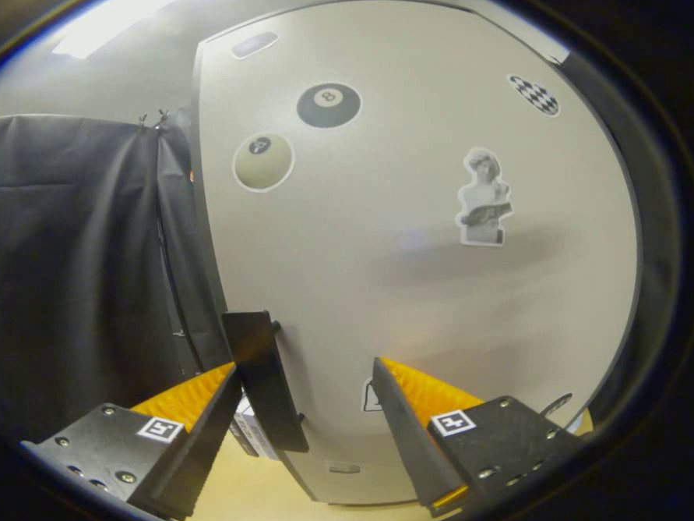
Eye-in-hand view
Could you estimate how far the closed-looking cabinet door at (x=412, y=232) is from the camera?
13.1 centimetres.

Which is at less depth: the surface at (x=403, y=356) or the surface at (x=415, y=420)?
The surface at (x=415, y=420).

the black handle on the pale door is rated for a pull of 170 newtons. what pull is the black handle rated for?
it's rated for a pull of 170 newtons.

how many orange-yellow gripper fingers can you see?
two

Does the gap between the lens and the surface at (x=311, y=351) exceed 30 centimetres? Write 1 for yes and 0 for no.
0

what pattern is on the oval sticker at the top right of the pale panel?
checkered

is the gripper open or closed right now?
it's open

distance from camera to the surface at (x=445, y=215)?
12.9 centimetres.

